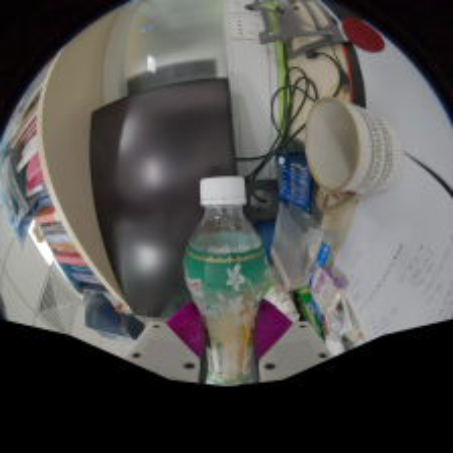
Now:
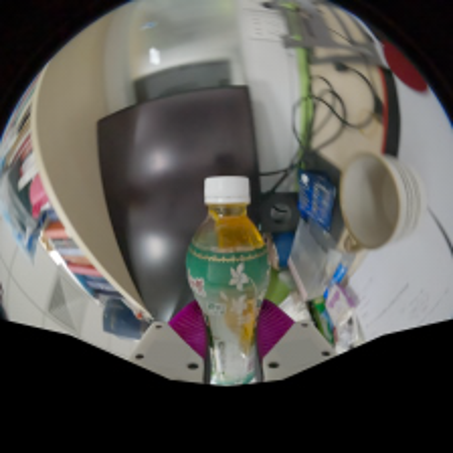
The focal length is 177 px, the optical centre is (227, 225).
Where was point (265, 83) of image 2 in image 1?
[244, 77]
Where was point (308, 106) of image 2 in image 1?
[285, 95]
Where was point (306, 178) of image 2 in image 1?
[283, 160]
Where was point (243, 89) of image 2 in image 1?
[224, 81]
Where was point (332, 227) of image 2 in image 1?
[312, 207]
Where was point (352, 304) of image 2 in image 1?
[340, 285]
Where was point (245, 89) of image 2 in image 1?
[225, 81]
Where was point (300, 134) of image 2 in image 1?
[278, 123]
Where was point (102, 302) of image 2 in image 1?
[85, 297]
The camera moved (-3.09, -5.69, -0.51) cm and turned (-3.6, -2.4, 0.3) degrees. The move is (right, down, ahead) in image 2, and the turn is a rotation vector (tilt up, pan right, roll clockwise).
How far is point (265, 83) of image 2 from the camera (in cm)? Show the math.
In image 1: (244, 77)
Lens distortion: too large to triangulate
Estimated depth ≈ 27.2 cm
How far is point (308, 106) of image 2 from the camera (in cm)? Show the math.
In image 1: (285, 95)
Lens distortion: too large to triangulate
Estimated depth ≈ 28.6 cm
